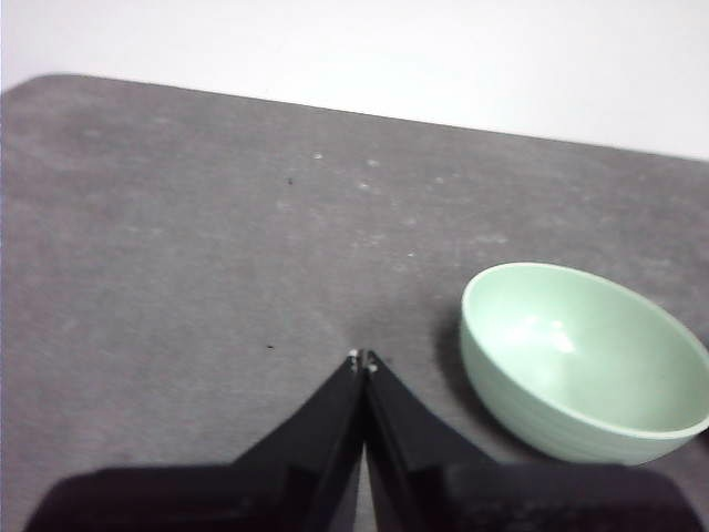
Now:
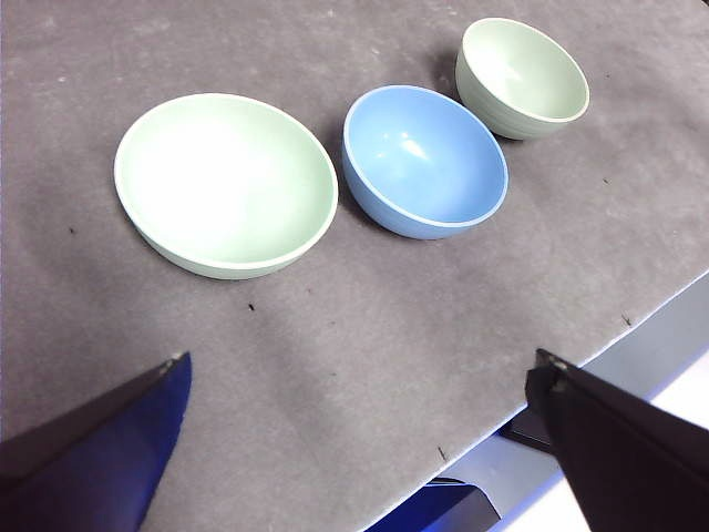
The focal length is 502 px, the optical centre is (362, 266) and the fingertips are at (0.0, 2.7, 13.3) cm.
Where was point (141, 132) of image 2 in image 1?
[488, 283]
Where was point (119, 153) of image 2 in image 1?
[466, 293]
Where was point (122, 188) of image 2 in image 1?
[472, 322]
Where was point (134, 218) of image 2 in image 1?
[486, 349]
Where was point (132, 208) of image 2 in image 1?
[482, 340]
